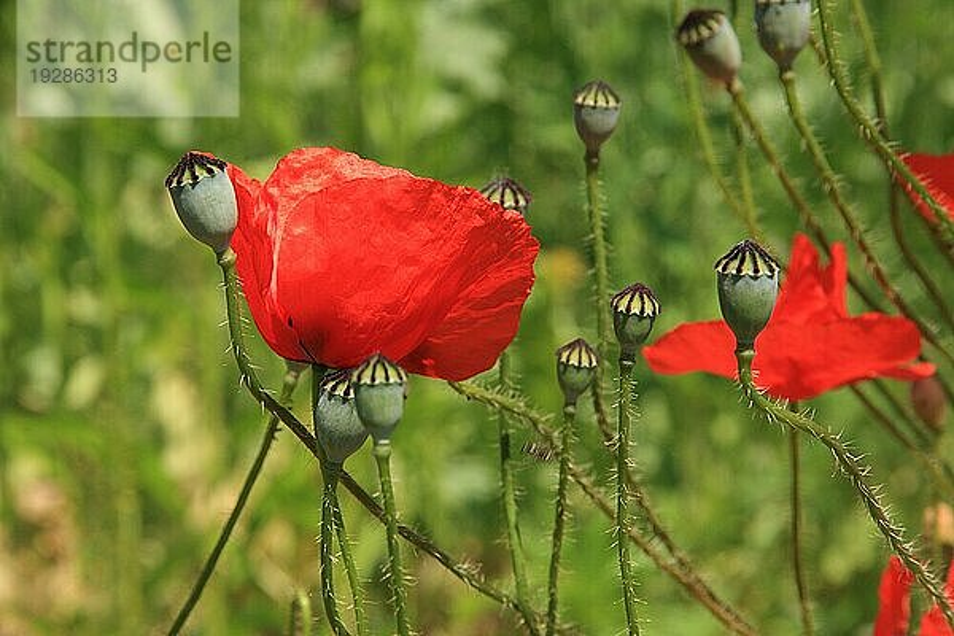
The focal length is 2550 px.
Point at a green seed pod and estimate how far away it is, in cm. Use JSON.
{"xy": [746, 290], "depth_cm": 42.9}
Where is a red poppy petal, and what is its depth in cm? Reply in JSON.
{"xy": [833, 353], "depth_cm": 52.2}
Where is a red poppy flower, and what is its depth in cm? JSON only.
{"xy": [379, 266], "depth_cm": 46.5}
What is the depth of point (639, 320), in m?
0.435
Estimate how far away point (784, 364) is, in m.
0.526
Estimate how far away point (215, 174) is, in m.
0.436
